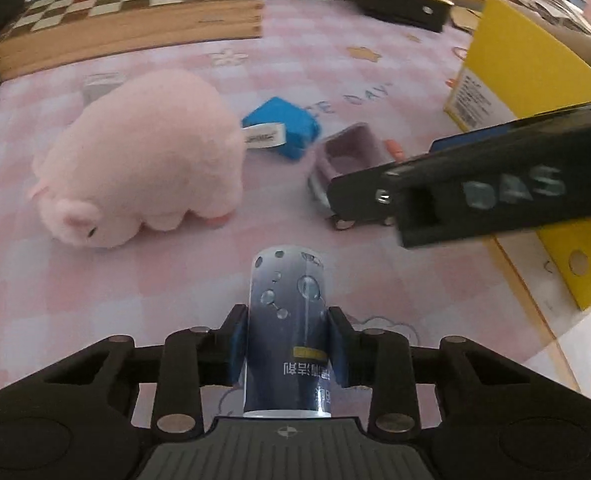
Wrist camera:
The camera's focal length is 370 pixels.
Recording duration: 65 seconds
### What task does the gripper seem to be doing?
Grasping a small cylindrical container

### 10cm: is the spot at pixel x=425, y=311 farther than that from the camera? Return a boolean.
true

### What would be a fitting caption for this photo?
A black gripper holds a small grey cylinder over a pink checked cloth scattered with toys.

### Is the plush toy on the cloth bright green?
No, it isn't.

### Need to know if the bottle at x=287, y=324 is further from the camera than the pink checked counter at x=0, y=284. Return a boolean.
false

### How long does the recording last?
The recording lasts 65 seconds.

